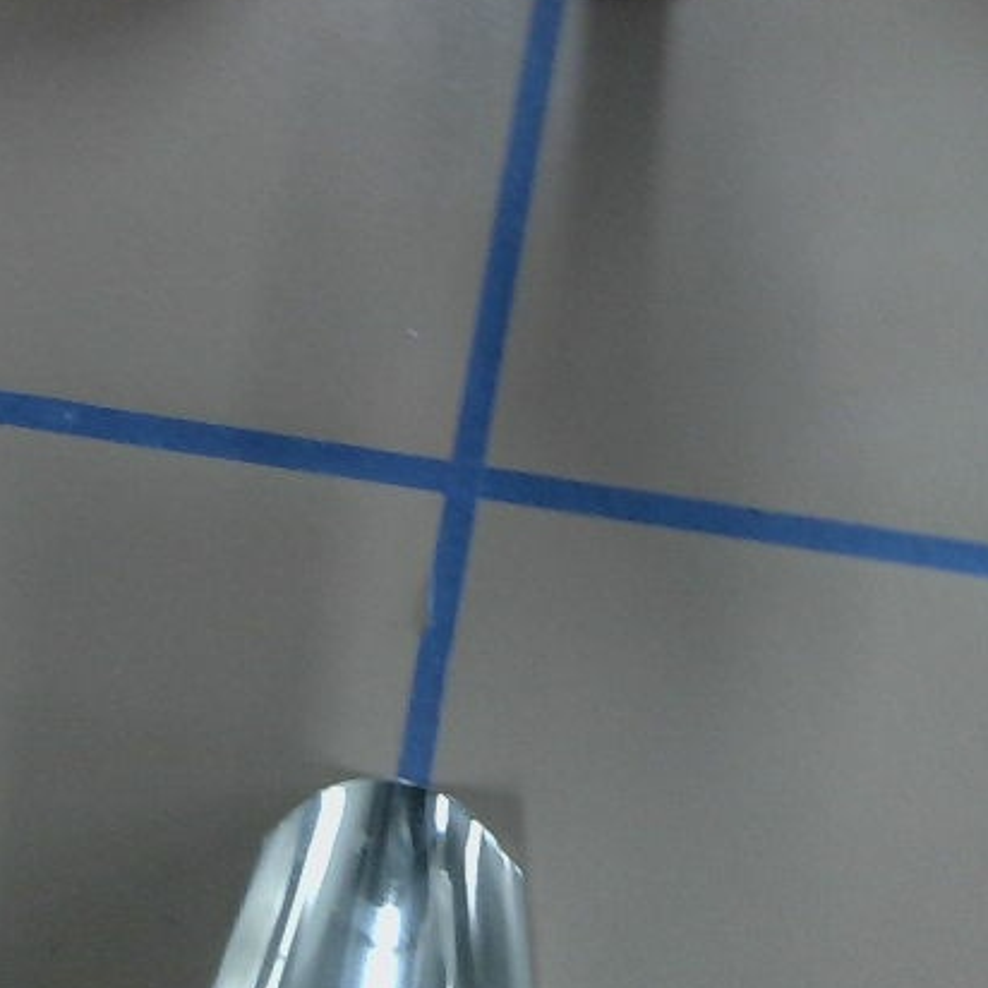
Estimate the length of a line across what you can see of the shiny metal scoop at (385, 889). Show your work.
Physical span: about 7.6 cm
Opposite edges: (248, 889), (521, 889)
Span in pixels = 521 - 248 = 273 px
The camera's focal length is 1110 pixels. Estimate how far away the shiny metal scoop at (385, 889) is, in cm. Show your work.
Depth = focal length * physical span / span in pixels = 1110 * 7.6 / 273 = 30.9 cm
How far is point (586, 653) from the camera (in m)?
0.33
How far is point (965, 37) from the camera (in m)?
0.34
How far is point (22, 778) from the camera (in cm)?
31.8
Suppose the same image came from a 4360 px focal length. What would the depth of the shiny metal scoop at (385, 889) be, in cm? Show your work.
Depth = focal length * physical span / span in pixels = 4360 * 7.6 / 273 = 121.4 cm
